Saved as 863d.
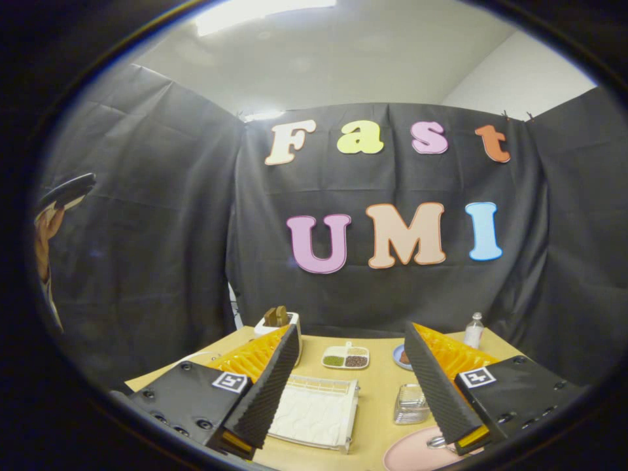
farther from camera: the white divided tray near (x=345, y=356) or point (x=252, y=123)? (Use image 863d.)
Point (x=252, y=123).

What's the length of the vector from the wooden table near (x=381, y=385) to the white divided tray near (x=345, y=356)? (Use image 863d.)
0.195 meters.

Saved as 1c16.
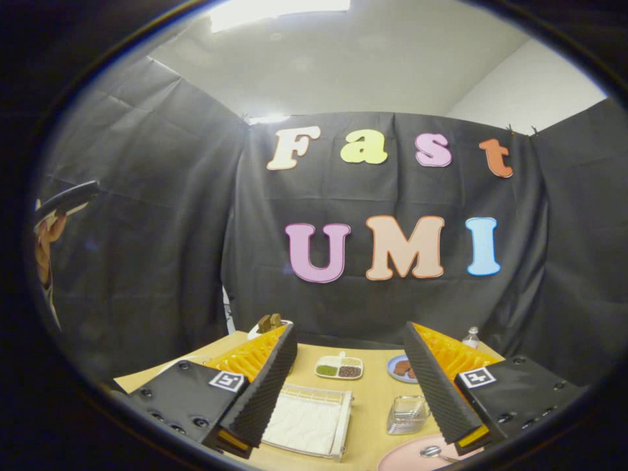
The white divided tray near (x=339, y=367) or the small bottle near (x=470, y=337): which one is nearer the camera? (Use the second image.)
The small bottle.

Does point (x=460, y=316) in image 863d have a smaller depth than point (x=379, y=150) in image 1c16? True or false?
True.

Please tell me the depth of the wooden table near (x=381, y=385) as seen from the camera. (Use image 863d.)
0.439 meters.

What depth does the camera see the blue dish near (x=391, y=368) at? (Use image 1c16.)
0.545 meters.

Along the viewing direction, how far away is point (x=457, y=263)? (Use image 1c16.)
0.763 meters.

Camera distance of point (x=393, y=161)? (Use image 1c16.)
0.913 meters.

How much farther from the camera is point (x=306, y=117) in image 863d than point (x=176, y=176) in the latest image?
0.261 meters.

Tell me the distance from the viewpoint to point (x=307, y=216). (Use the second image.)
0.984 meters.

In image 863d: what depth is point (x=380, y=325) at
0.845 meters.

